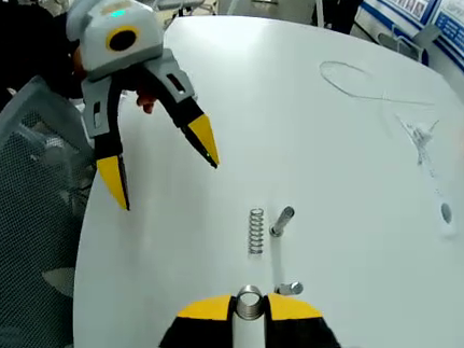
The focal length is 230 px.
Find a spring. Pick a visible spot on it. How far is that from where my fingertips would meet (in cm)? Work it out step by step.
Where the fingertips would meet: pixel (257, 292), depth: about 12.5 cm
Spring: pixel (254, 246), depth: about 25.4 cm
Forward = object depth - fingertip depth = 25.4 - 12.5 = 12.9 cm
Right of the fingertips: about 0.1 cm
Down from the fingertips: about 0.4 cm
Distance = sqrt(forward^2 + right^2 + down^2) = sqrt(12.9^2 + 0.1^2 + 0.4^2) = 12.9 cm
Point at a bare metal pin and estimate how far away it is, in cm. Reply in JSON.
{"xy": [287, 212], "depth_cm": 21.5}
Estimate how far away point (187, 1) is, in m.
1.655
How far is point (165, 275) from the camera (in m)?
0.227
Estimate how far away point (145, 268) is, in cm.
22.7
